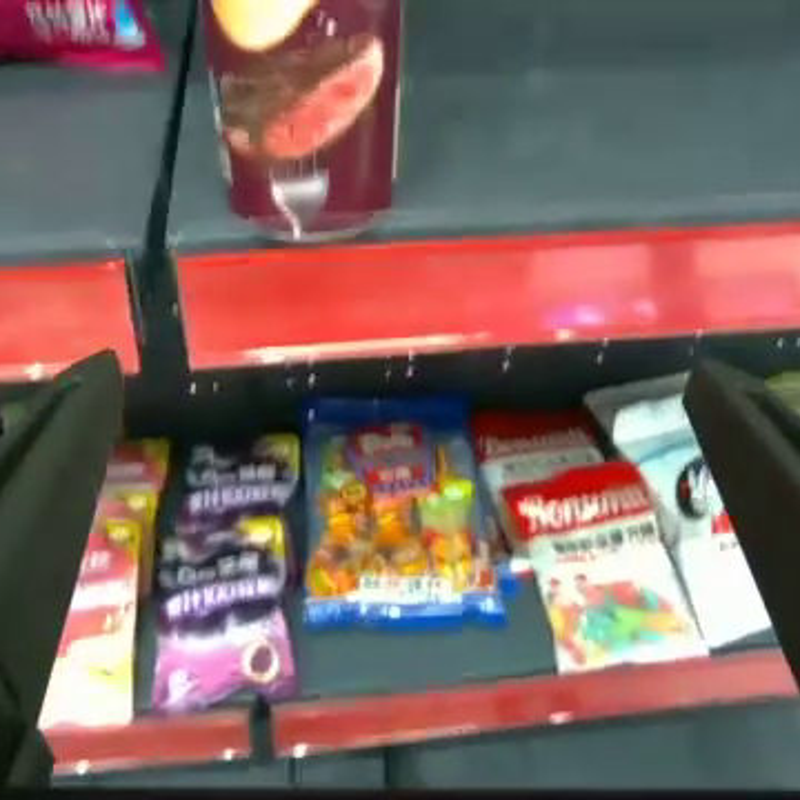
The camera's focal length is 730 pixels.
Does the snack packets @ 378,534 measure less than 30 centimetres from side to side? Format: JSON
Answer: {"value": true}
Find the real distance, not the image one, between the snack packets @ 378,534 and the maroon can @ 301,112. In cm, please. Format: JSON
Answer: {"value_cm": 43.7}
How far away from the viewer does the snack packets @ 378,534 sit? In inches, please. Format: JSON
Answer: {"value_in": 24.3}
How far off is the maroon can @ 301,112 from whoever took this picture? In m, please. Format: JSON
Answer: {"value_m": 0.228}
